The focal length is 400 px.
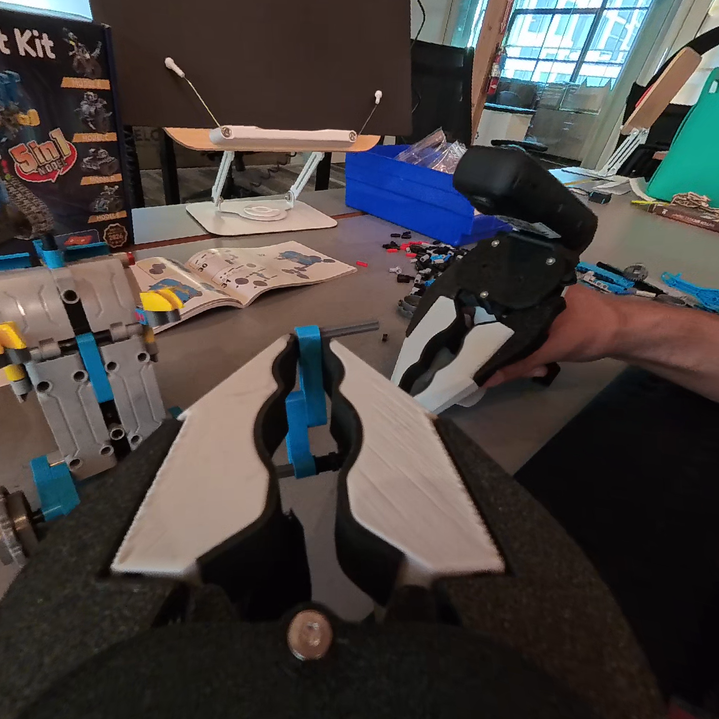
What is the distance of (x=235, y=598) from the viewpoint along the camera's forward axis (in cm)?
7.3

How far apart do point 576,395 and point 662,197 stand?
1.259 metres

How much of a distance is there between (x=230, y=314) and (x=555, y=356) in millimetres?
292

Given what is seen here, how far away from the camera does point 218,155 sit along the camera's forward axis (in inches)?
98.28

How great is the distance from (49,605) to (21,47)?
482mm

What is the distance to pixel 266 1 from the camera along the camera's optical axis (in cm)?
50.4

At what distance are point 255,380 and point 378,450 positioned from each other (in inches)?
1.57

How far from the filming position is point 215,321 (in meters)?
0.382

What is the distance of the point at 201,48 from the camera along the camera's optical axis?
470 mm

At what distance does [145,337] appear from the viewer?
212mm

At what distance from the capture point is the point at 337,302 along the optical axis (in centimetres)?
45.5

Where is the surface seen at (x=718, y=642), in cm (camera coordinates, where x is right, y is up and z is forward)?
(18.7, -15.1, 22.5)

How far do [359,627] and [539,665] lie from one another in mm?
24

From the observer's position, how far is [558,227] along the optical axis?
0.860ft

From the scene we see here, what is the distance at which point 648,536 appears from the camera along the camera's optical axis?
0.232 metres

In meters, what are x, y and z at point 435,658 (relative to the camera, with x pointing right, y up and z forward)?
(0.009, -0.037, 0.049)

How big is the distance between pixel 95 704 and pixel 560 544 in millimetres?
70

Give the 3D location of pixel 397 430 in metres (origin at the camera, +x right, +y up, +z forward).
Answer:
(0.008, -0.017, 0.092)
